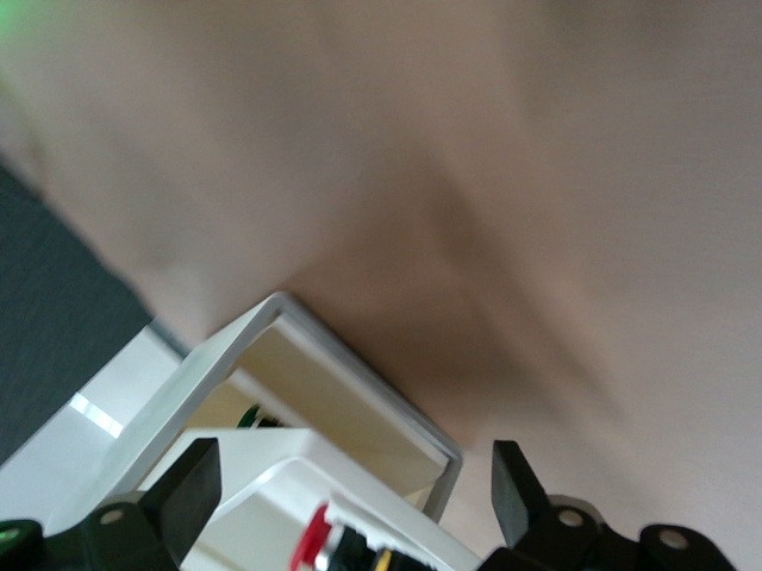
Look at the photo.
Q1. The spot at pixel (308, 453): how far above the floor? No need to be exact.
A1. It's 15 cm up.

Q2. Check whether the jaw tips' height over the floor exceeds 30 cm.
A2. Nope.

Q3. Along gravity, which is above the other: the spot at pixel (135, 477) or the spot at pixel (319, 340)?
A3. The spot at pixel (135, 477) is higher.

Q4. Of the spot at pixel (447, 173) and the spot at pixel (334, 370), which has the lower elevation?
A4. The spot at pixel (447, 173) is lower.

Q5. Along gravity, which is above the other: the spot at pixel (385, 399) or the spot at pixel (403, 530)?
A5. It's the spot at pixel (403, 530).

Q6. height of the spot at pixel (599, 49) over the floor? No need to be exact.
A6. It's 0 cm up.

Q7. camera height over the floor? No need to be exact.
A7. It's 18 cm up.

